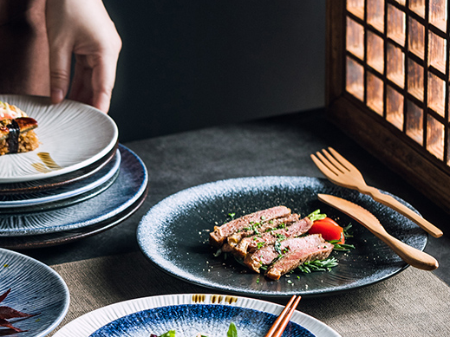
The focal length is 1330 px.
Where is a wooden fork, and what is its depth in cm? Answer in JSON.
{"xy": [357, 183], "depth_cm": 134.6}
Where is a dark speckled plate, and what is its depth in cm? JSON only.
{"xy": [249, 195], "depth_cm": 136.6}
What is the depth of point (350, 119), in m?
1.536
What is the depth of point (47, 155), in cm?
136.3
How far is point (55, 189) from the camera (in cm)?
131.6
